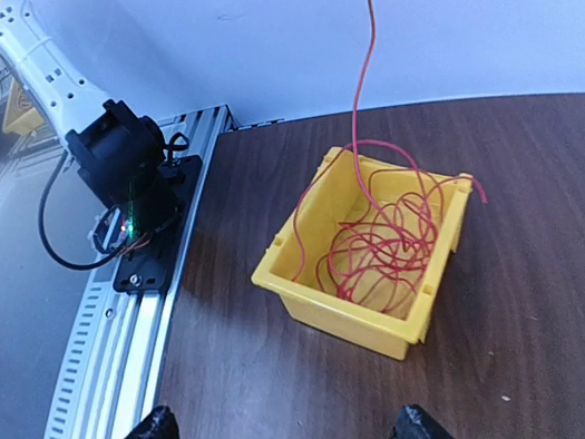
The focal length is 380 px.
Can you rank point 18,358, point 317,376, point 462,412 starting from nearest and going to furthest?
point 462,412 → point 317,376 → point 18,358

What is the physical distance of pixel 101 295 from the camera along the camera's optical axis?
378 mm

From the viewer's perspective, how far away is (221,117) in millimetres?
542

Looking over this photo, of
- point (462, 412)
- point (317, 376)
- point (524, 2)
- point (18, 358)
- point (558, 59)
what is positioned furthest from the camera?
point (558, 59)

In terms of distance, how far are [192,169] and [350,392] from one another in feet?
1.07

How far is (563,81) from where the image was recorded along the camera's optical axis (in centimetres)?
46.0

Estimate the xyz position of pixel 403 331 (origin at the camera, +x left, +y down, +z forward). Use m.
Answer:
(-0.066, 0.065, 0.209)

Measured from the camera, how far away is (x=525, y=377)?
0.23 metres

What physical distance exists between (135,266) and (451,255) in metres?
0.32

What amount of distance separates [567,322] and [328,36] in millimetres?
428

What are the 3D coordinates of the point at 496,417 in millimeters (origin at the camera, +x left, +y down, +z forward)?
(-151, 143, 223)

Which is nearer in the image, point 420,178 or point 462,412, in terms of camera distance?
point 462,412

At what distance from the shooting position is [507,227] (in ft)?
1.04

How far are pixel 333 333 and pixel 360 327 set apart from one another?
47 mm

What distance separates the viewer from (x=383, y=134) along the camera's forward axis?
1.429ft

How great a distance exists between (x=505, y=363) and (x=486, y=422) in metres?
0.05

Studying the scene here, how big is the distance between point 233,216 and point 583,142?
42.8 centimetres

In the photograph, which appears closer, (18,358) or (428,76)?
(18,358)

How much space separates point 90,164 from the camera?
301mm

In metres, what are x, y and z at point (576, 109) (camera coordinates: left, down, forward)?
(-0.377, -0.147, 0.389)

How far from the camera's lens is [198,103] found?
0.56 meters

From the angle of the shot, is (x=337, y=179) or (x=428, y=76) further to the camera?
(x=428, y=76)

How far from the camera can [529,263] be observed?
29.0 centimetres
